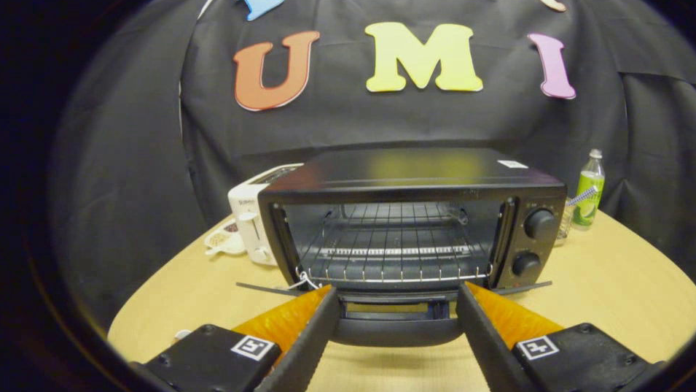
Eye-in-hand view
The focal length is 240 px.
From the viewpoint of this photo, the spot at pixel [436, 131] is 58 cm away.
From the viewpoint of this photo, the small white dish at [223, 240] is 46 cm away.
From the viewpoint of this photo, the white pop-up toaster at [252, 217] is 36 cm away.
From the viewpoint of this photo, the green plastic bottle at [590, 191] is 25 cm away.
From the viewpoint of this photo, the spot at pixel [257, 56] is 63 cm away.
